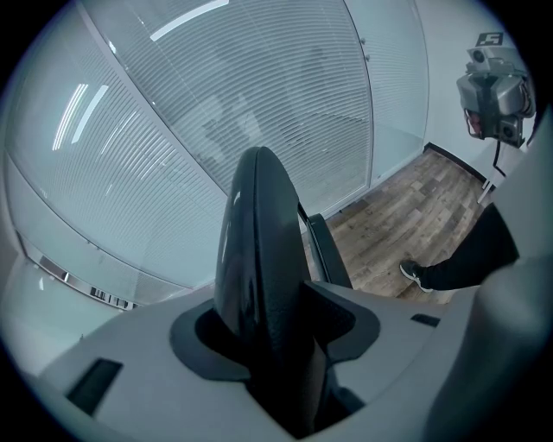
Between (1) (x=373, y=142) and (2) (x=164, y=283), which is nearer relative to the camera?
(1) (x=373, y=142)

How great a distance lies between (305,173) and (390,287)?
1.090 m

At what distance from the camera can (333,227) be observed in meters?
1.173

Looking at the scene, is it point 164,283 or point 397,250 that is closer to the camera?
point 397,250

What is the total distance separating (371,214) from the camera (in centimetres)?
110.5

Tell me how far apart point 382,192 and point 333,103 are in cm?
108.0

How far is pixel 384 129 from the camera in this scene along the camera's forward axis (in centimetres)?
75.3

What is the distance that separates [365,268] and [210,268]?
1.389m

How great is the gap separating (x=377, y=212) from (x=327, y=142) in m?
0.857

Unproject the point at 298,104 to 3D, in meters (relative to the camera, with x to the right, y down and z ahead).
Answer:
(0.104, -0.574, 0.520)

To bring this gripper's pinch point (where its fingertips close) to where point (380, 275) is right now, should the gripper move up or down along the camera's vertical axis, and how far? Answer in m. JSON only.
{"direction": "down", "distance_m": 0.390}

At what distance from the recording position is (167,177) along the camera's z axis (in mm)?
517

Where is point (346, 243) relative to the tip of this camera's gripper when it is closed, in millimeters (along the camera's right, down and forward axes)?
(601, 150, 951)

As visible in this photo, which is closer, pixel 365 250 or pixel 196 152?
pixel 196 152

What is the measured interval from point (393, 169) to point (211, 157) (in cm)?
178.5

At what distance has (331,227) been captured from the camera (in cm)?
117.8

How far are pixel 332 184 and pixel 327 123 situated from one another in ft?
1.565

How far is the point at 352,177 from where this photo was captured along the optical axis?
1025mm

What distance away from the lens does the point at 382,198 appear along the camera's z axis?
3.725ft

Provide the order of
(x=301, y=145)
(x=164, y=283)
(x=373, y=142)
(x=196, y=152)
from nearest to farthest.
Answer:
(x=196, y=152) → (x=301, y=145) → (x=373, y=142) → (x=164, y=283)

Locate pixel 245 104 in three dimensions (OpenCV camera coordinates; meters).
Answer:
(-0.139, -0.510, 0.452)

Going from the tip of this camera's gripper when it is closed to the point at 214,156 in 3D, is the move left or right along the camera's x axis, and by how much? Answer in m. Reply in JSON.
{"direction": "left", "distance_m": 0.314}

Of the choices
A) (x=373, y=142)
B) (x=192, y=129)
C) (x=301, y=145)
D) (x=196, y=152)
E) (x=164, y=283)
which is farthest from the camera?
(x=164, y=283)

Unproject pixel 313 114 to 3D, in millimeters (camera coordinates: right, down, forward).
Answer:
(190, -567, 574)

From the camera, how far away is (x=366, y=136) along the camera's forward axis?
77.2 centimetres

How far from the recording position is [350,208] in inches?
48.45

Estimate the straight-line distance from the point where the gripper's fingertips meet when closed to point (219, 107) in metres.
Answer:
0.667
